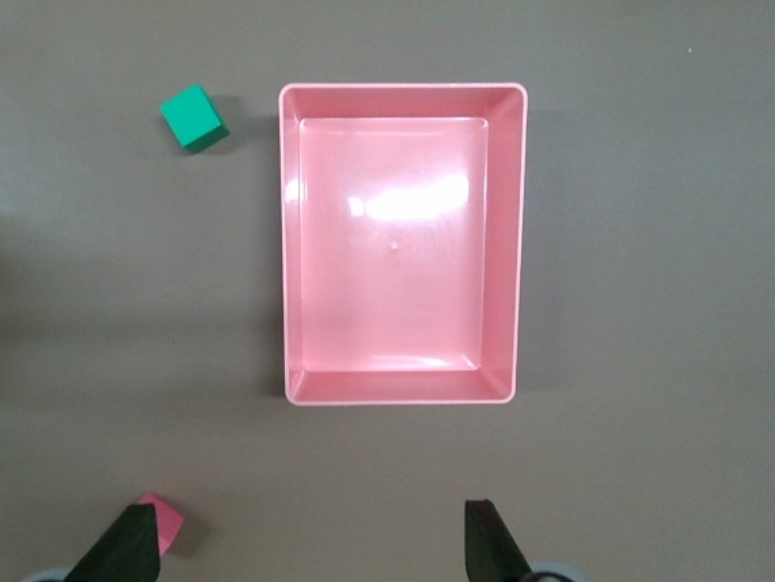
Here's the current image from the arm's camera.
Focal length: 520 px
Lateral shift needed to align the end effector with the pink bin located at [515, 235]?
In the left-right direction, the pink bin located at [515, 235] is displaced from the claw by 0.189 metres right.

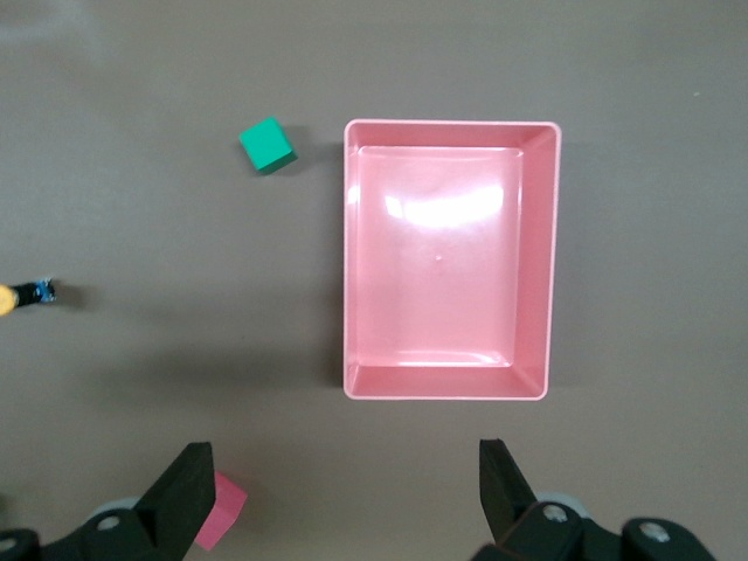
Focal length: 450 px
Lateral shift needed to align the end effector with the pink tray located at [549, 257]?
In the left-right direction, the pink tray located at [549, 257] is displaced from the claw by 0.217 metres right.

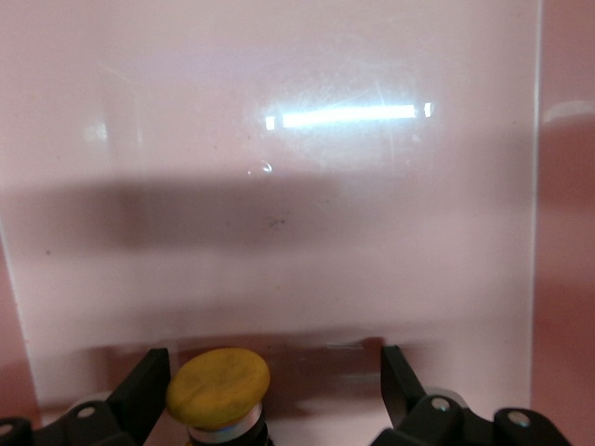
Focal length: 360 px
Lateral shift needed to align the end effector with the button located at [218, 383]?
In the left-right direction, the button located at [218, 383] is displaced from the claw by 0.019 metres left.

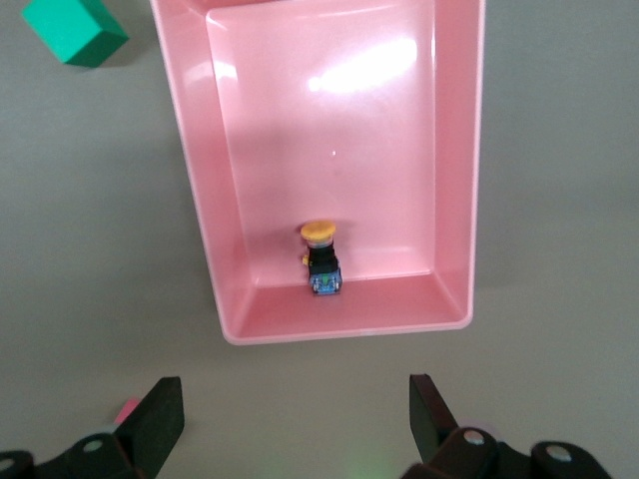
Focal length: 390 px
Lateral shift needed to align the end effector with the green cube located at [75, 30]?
In the left-right direction, the green cube located at [75, 30] is displaced from the claw by 0.199 metres left.

